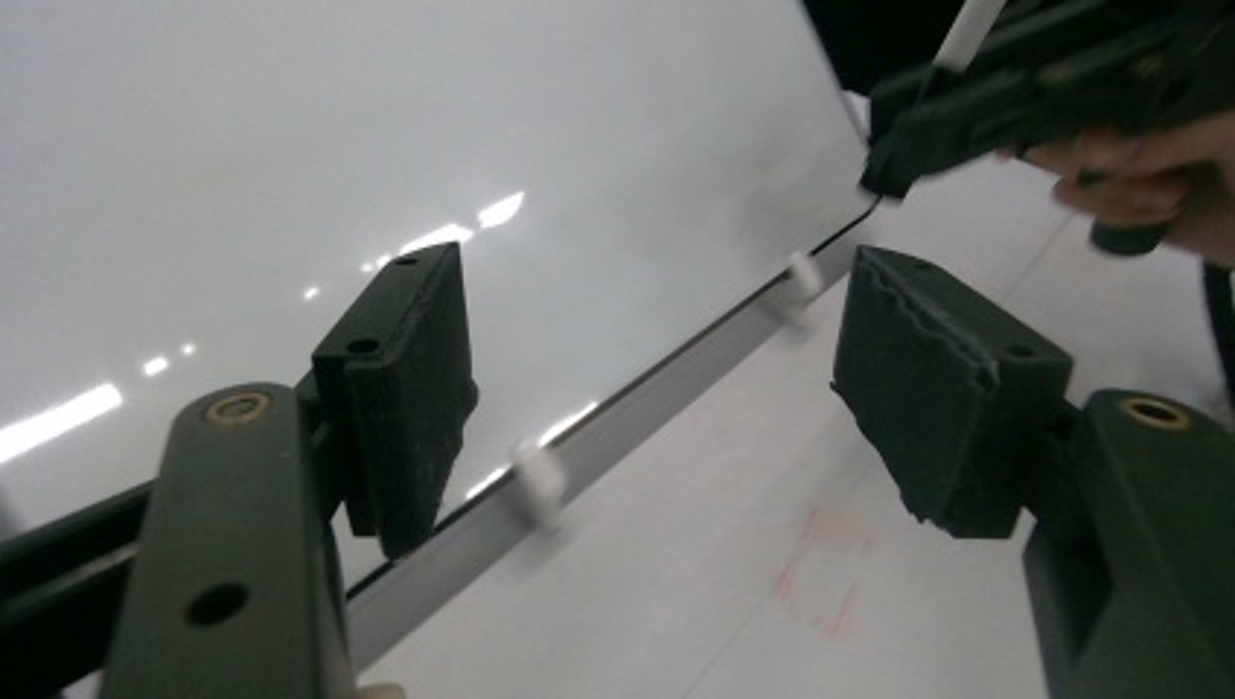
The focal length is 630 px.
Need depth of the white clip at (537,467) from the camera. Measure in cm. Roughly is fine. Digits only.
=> 21
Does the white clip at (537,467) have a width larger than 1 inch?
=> no
